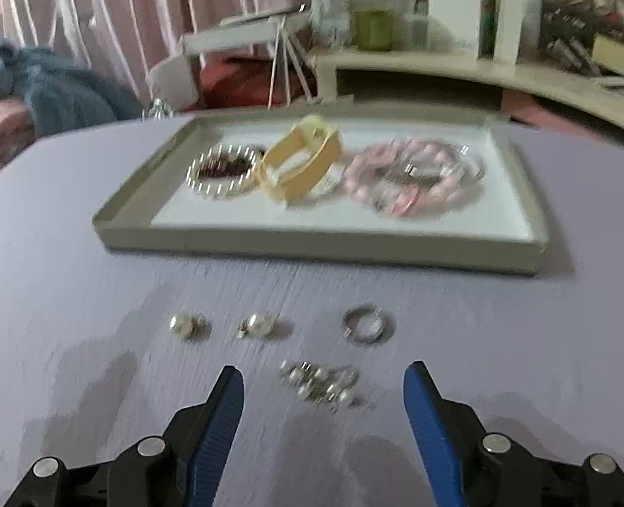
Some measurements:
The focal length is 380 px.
distance from camera to the spot at (587, 79) (millimeters): 596
distance from camera to the spot at (411, 288) (millimeters): 201
distance from camera to the spot at (307, 415) (millimeters): 153
